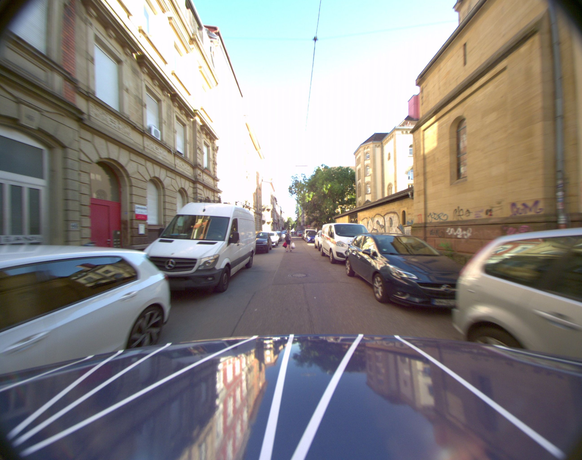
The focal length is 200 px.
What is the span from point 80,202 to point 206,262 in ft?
13.6

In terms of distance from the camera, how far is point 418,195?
10.0m

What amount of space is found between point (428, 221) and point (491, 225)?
3.15 m

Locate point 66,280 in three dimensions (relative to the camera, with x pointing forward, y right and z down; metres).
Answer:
(1.94, -2.14, 0.46)

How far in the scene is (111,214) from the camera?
273 inches

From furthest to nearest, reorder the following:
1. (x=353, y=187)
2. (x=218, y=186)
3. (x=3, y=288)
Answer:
(x=353, y=187)
(x=218, y=186)
(x=3, y=288)

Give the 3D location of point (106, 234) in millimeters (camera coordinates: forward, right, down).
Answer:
(6773, -6152, 79)

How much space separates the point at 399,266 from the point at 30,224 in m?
8.68

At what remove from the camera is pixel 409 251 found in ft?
18.7

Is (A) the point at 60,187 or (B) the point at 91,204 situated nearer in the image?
(A) the point at 60,187

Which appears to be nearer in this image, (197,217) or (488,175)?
(197,217)

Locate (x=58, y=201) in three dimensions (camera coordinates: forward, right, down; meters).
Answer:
(5.16, -5.89, -0.77)

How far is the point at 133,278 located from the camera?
8.92 ft

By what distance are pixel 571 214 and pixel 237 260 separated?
870 centimetres

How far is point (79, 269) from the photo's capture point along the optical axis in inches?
83.8

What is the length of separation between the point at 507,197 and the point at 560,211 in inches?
46.2

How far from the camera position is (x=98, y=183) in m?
7.42

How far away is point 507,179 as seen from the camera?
5.94 metres

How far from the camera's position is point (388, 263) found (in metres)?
4.32

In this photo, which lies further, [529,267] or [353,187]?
[353,187]

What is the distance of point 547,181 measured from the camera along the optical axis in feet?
16.6

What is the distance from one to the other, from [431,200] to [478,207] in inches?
94.1

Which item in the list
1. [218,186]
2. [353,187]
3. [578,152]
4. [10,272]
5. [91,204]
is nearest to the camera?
[10,272]
